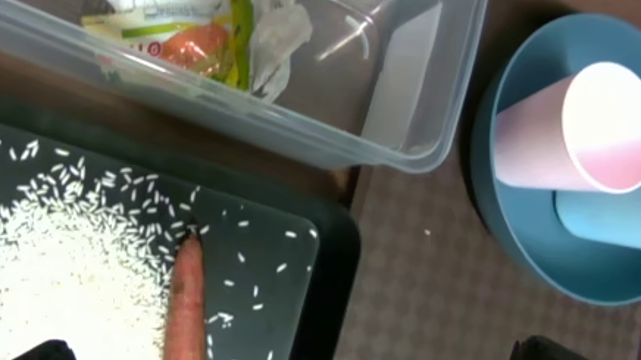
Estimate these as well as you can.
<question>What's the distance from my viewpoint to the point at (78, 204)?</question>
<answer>Estimated at 0.26 m.</answer>
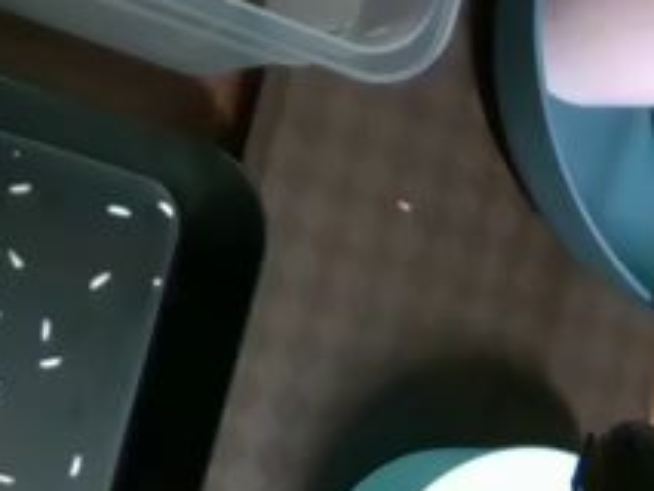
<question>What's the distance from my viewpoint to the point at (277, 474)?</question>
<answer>Estimated at 0.33 m.</answer>
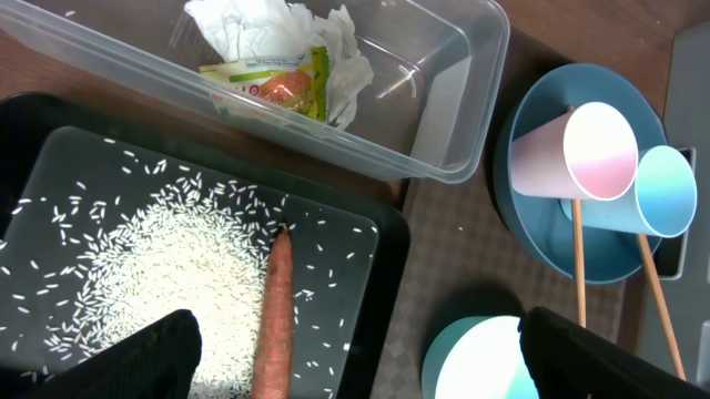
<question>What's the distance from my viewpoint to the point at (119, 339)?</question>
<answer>Estimated at 0.24 m.</answer>
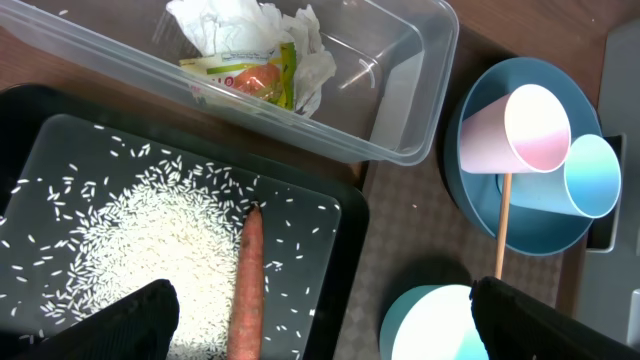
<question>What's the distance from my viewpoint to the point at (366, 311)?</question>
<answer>Estimated at 0.31 m.</answer>
